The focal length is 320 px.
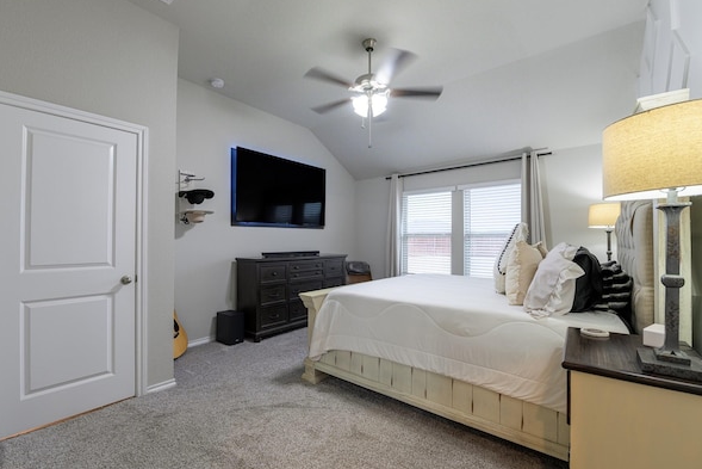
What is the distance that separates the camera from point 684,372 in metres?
1.05

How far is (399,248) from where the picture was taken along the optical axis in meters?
5.45

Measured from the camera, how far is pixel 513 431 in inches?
67.4

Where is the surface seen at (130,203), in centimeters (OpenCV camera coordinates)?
(-160, -22, 226)

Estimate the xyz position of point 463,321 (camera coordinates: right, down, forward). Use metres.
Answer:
(0.64, 0.50, 1.85)

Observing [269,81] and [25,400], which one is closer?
[25,400]

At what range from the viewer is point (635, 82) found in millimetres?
3155

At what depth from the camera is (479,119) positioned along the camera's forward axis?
161 inches

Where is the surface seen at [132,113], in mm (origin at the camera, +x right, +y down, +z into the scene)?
(-1605, -882, 2289)

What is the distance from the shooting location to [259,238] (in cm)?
423

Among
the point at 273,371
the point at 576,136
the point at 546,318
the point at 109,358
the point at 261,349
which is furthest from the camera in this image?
the point at 576,136

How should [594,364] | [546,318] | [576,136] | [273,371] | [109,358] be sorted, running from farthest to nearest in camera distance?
[576,136] → [273,371] → [109,358] → [546,318] → [594,364]

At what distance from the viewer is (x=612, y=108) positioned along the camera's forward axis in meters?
3.48

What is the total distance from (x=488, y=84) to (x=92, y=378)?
4445mm

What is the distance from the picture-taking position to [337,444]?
1766mm

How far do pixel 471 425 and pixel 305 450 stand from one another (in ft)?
3.10

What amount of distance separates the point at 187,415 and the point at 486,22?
3643 mm

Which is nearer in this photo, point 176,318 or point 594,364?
point 594,364

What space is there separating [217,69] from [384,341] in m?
3.11

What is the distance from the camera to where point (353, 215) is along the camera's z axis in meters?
6.01

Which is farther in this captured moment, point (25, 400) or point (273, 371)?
point (273, 371)

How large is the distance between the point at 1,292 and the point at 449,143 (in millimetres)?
4712

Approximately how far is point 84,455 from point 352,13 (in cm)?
330
